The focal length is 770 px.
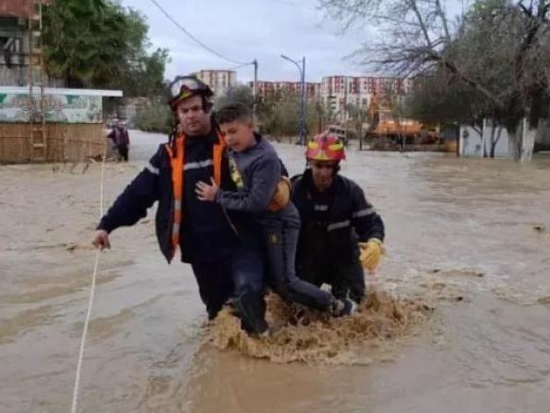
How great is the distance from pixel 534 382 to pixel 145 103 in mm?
52914

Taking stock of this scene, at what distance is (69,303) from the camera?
238 inches

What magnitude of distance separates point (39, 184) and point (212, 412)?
1423 centimetres

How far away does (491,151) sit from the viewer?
34499 millimetres

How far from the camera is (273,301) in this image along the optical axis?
539cm

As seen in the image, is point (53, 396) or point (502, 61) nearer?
point (53, 396)

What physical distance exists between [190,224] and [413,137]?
43.6 m

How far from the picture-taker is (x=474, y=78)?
27647mm

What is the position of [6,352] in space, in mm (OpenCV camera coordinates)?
(-1640, 894, 4719)

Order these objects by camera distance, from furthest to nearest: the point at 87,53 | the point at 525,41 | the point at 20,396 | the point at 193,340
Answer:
the point at 87,53 → the point at 525,41 → the point at 193,340 → the point at 20,396

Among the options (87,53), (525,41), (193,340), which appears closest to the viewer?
(193,340)

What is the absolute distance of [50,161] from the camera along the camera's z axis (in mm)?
25680

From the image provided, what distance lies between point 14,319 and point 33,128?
21.3 m

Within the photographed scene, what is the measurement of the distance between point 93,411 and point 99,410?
0.09ft

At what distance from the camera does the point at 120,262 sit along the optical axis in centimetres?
786

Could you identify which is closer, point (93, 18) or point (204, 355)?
point (204, 355)

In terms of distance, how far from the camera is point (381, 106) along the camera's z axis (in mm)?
49536

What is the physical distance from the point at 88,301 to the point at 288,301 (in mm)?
2033

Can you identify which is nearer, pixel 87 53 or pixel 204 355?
pixel 204 355

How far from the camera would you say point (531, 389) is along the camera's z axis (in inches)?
161

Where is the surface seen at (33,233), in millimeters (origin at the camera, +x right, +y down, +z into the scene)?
(-3057, 342, 9768)

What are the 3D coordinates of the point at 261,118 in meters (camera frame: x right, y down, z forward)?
(-0.91, -5.99, 52.96)

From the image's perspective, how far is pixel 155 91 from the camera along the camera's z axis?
42065 mm
